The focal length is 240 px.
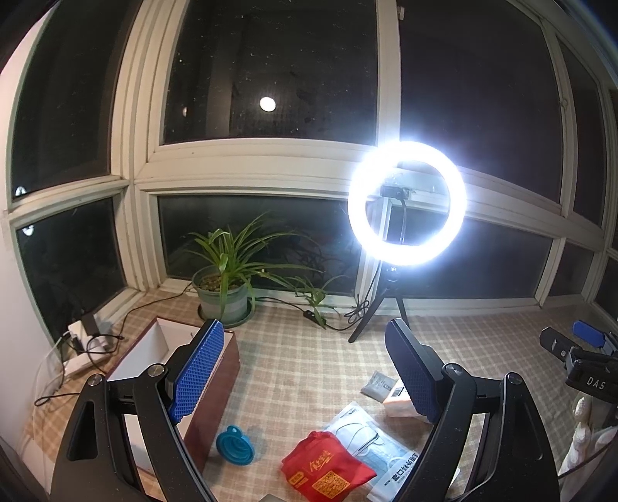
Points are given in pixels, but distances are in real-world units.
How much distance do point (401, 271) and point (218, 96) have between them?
63.9 centimetres

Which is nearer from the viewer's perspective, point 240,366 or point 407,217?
point 240,366

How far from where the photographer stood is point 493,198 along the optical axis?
50.3 centimetres

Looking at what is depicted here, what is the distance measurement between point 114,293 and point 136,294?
0.08m

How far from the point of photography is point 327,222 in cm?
62.9

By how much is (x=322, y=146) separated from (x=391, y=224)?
26.5 centimetres

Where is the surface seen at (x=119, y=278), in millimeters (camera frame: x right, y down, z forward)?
(-596, 71, 594)

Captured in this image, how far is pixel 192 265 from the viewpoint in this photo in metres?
0.71

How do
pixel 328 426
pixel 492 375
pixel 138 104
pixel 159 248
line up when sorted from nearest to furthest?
pixel 328 426, pixel 492 375, pixel 138 104, pixel 159 248

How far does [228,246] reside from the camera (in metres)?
0.52

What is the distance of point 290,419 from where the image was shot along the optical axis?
34.6 cm

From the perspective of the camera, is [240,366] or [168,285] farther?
[168,285]

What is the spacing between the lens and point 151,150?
52.6 cm

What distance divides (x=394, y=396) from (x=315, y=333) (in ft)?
0.90

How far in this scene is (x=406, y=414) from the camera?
0.32 m

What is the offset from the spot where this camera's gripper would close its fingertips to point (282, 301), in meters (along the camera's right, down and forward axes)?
(-0.066, 0.099, 0.564)

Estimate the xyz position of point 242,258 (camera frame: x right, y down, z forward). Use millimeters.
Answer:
(-163, 6, 611)

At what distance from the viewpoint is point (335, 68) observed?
0.45 m

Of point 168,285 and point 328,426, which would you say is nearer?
point 328,426

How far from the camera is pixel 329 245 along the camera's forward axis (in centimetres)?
65.3

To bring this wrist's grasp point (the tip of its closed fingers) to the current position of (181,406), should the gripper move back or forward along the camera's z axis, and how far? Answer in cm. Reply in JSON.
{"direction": "back", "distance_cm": 6.7}

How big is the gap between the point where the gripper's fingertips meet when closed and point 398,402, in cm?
33.2

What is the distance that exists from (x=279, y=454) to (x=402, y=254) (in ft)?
1.48

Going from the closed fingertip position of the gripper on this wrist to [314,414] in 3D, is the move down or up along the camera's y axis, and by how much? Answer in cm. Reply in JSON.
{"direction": "down", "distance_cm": 24.8}

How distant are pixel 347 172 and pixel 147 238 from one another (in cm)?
61.5

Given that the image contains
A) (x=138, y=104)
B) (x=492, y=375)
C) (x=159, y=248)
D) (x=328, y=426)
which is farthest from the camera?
(x=159, y=248)

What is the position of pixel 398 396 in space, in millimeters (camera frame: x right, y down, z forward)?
(163, 244, 339)
